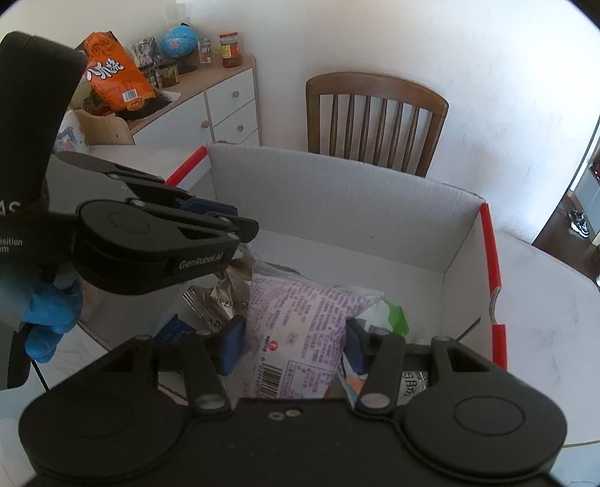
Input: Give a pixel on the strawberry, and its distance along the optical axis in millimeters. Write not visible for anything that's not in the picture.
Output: not visible
Input: Locate the purple-printed snack bag and estimate the distance from the camera (millimeters). Write not visible for anything that's not in the picture.
Output: (300,318), 120 millimeters
Input: distance between pixel (433,133) and pixel (396,364)? Reply in plain English.
Output: Just about 900 millimeters.
Input: Pixel (398,142) closer than 600 millimeters to the lens? Yes or no?
Output: No
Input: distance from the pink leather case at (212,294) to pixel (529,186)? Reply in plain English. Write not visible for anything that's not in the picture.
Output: not visible
